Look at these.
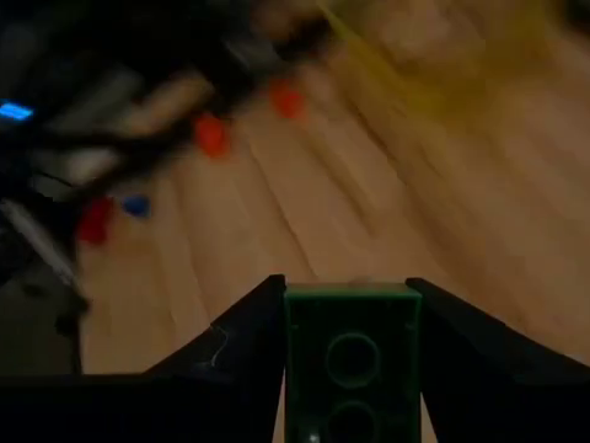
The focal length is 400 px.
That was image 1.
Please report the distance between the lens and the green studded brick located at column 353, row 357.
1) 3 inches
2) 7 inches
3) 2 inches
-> 1
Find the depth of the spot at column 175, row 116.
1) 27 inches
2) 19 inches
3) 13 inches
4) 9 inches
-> 1
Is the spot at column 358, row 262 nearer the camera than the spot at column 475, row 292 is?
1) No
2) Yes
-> 1
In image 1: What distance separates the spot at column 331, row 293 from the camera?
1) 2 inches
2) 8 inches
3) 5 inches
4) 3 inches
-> 4
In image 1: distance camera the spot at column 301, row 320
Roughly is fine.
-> 3 inches
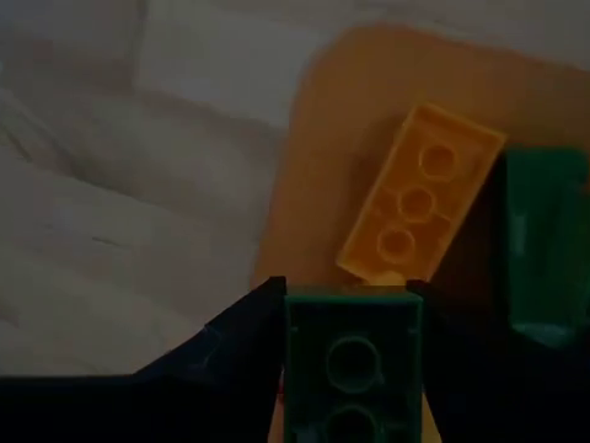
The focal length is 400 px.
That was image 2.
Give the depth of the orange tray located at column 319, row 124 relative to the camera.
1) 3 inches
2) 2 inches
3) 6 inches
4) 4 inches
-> 3
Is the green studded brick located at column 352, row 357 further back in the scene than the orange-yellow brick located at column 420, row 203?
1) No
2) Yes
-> 1
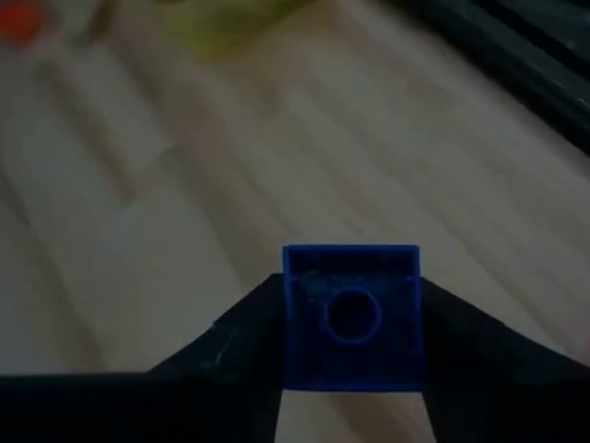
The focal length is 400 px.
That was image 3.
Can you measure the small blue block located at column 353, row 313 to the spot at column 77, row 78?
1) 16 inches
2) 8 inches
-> 1
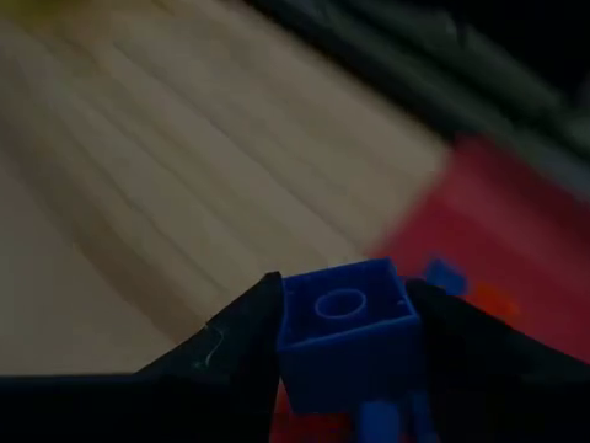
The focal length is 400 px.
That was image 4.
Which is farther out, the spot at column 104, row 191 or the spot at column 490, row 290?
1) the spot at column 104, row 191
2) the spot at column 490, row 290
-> 1
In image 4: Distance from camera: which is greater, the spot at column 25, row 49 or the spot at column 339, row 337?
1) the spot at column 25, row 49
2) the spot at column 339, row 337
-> 1
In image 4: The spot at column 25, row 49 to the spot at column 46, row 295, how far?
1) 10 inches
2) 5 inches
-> 1
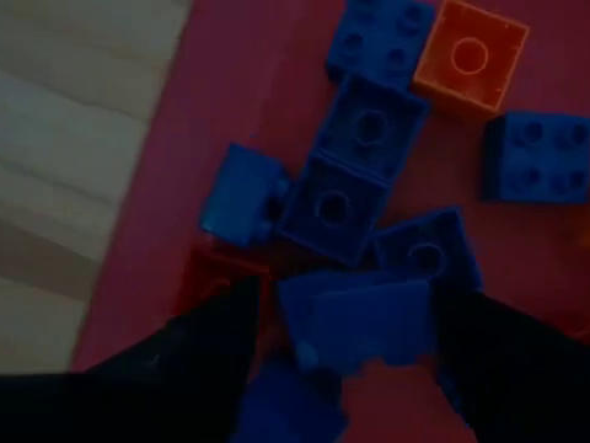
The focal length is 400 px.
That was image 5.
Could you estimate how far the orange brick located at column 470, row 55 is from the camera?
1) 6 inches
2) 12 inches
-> 1
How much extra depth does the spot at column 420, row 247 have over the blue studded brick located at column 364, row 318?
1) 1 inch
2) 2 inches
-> 1
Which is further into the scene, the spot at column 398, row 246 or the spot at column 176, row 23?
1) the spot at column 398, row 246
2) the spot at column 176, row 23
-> 2
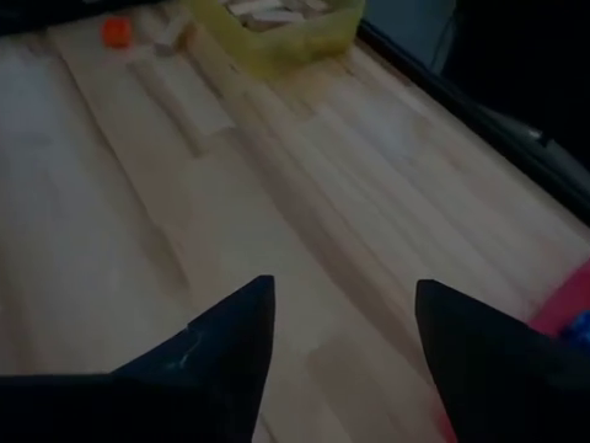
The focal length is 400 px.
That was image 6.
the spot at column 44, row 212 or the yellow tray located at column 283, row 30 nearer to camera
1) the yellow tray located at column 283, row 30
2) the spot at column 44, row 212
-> 2
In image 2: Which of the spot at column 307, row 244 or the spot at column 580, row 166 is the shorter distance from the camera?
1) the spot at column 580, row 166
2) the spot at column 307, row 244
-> 1
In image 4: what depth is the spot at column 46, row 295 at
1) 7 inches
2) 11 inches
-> 2
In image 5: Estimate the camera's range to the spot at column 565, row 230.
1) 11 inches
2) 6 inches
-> 2
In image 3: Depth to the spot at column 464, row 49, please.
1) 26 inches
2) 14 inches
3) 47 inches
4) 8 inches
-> 2
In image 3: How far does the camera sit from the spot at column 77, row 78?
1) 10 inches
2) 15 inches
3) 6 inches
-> 2
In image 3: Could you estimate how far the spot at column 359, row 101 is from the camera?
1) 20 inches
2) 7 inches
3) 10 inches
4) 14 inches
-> 4
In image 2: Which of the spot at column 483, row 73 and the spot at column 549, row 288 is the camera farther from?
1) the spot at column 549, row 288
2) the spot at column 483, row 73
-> 2
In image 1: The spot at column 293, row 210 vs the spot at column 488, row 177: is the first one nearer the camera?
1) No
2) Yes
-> 1
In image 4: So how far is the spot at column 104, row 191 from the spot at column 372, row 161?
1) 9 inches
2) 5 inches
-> 1
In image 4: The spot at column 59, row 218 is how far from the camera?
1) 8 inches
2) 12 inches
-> 2
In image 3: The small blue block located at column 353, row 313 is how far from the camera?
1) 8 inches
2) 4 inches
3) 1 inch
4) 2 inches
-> 2
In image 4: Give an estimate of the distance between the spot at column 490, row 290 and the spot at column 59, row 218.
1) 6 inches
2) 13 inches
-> 2
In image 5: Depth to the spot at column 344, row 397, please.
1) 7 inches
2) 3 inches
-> 1
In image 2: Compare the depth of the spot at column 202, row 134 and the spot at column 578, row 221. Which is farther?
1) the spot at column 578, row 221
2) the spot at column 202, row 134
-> 2
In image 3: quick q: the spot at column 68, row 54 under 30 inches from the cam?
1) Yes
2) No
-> 1
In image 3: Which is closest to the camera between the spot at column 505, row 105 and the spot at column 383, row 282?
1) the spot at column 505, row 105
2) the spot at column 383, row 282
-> 2
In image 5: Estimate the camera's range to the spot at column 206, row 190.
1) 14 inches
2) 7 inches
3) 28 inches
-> 2
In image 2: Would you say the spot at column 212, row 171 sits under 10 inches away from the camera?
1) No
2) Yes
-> 2
